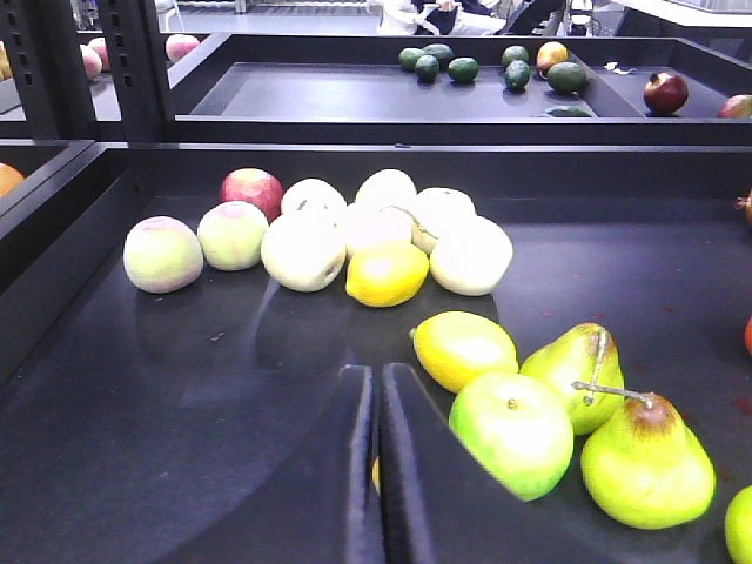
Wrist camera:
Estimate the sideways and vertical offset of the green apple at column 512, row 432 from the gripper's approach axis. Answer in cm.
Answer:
The sideways and vertical offset from the gripper's axis to the green apple at column 512, row 432 is 8.8 centimetres to the right and 15.6 centimetres down.
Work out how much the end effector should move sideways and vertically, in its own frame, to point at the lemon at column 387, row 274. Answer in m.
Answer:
In the gripper's own frame, pointing the fingers straight at the lemon at column 387, row 274 calls for a shift of 0.017 metres to the right and 0.138 metres down.
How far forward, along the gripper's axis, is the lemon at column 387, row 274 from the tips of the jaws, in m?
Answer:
0.417 metres ahead.
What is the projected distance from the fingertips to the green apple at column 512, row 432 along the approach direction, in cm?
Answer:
19.7 centimetres ahead.
